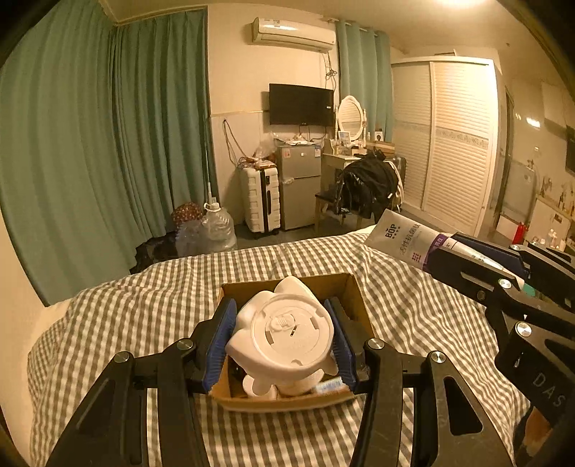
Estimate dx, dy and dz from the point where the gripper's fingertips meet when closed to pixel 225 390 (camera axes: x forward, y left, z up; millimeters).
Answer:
(132, 77, -173)

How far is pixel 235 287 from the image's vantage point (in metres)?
0.347

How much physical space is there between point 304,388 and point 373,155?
5.123 feet

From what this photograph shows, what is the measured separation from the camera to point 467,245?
9.4cm

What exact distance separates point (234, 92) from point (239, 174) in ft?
2.784

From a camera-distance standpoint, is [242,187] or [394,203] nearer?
[394,203]

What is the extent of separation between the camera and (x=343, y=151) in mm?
2112

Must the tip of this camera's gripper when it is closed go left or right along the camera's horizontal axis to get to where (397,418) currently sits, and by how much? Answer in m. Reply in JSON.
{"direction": "right", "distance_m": 0.035}

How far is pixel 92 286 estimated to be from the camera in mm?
869

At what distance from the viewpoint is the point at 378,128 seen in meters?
2.323

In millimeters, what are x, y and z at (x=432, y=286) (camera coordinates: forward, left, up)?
(388, -329, -87)

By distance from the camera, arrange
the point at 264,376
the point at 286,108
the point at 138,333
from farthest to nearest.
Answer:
the point at 286,108 → the point at 138,333 → the point at 264,376

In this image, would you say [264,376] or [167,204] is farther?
[167,204]

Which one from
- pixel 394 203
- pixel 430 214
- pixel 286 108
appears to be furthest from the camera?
pixel 430 214

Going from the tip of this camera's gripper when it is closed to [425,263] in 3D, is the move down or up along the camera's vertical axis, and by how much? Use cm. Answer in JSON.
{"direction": "up", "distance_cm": 2.5}

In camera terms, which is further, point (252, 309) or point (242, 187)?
point (242, 187)

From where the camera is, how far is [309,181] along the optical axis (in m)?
1.990

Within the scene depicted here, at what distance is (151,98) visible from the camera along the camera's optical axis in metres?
1.482

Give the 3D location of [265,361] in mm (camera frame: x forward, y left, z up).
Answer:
(79, 5, -45)

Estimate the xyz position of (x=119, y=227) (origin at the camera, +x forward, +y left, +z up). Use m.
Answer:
(1.473, 1.309, 0.151)

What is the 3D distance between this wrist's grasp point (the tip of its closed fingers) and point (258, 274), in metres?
0.372

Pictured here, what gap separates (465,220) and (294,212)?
1904mm

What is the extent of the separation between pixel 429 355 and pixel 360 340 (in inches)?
1.21

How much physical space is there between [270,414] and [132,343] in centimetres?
25.7

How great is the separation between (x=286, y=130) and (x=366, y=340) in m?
2.313

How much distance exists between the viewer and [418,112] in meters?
1.917

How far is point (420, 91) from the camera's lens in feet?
5.715
